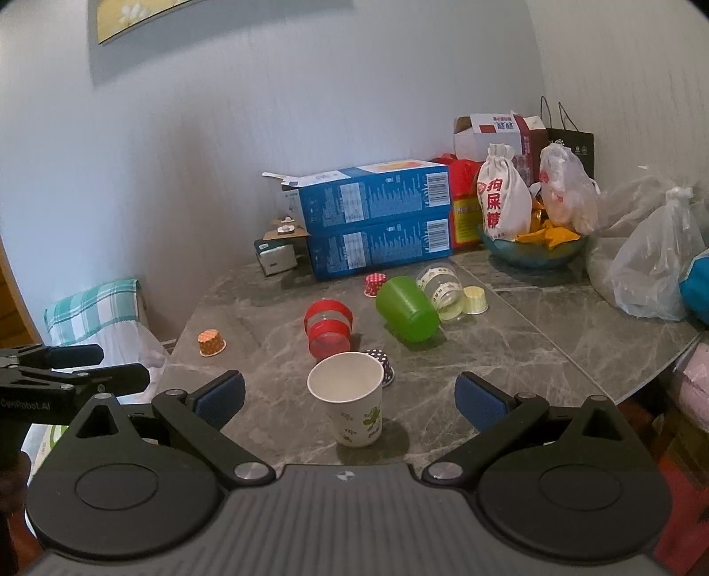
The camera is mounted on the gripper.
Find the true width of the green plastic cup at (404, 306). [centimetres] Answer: about 6.5 cm
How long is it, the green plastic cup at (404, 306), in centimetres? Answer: about 10.1 cm
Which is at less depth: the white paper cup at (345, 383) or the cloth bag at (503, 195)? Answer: the white paper cup
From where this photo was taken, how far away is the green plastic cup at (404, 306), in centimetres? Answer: about 44.3 cm
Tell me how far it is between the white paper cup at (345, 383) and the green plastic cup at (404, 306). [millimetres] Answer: about 163 mm
